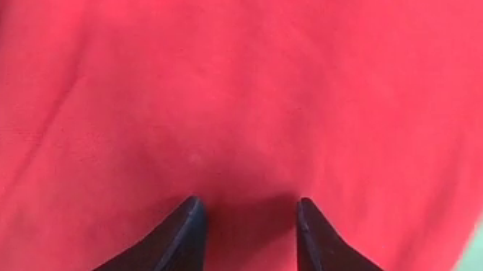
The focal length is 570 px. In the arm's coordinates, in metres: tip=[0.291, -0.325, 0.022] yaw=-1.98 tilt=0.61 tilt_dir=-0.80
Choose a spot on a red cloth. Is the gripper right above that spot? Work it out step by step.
Red cloth: pixel (95, 6)
Where the gripper would land: (242, 203)
Error right in the image ≈ -0.033 m
Error up in the image ≈ 0.054 m
Image right, in the arm's axes = (cos(yaw), sin(yaw)) = (cos(-1.98), sin(-1.98)) = (-0.398, -0.917)
Image up, in the arm's axes = (-sin(yaw), cos(yaw)) = (0.917, -0.398)
Move = error right * image right + error up * image up = -0.033 * (-0.398, -0.917) + 0.054 * (0.917, -0.398) = (0.063, 0.009) m
Goal = tip + move = (0.291, -0.325) + (0.063, 0.009) = (0.354, -0.316) m
Distance to move = sqrt(0.063^2 + 0.009^2) = 0.064 m
Lined up (within 0.02 m)? 0.064 >= 0.02, so no
